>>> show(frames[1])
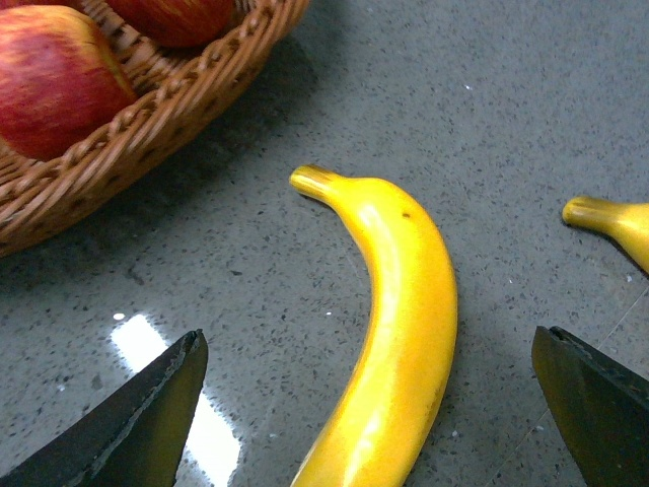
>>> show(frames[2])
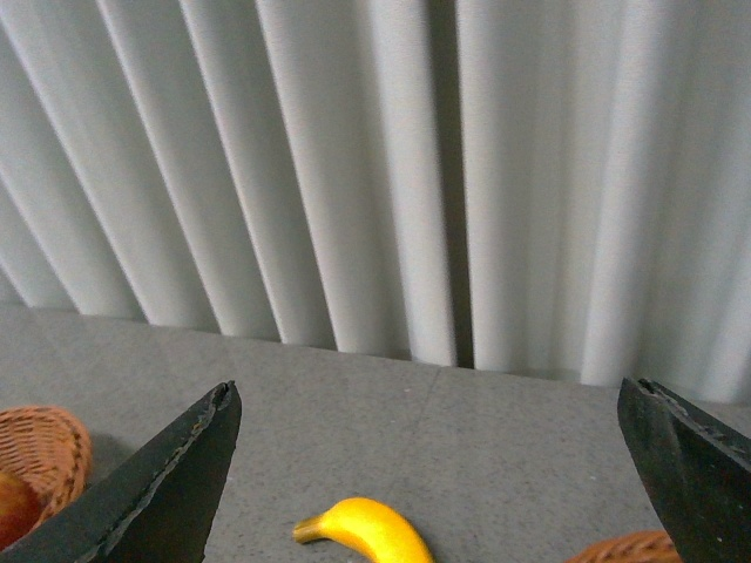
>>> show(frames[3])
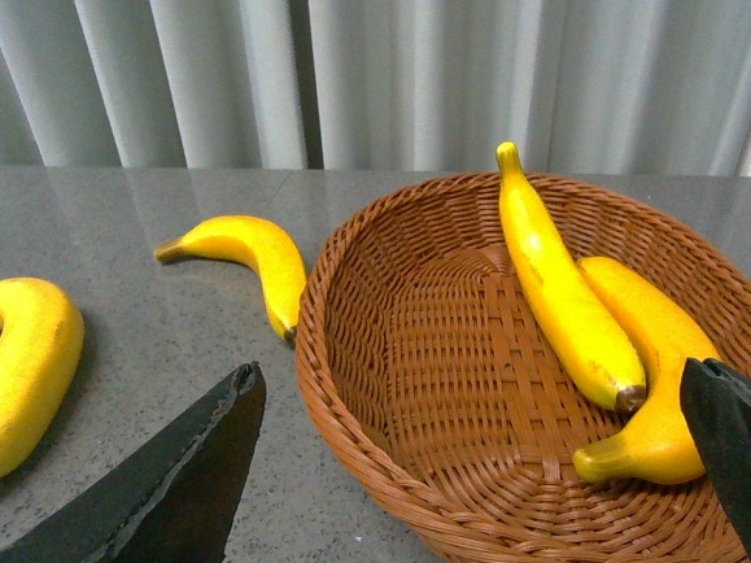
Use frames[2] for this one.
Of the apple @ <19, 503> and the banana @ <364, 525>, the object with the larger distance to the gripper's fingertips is the apple.
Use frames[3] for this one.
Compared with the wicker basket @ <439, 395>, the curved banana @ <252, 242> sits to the left in the photo.
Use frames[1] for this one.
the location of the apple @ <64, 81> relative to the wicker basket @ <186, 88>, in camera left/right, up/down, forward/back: 5.0 cm left, 0.2 cm up and 0.4 cm back
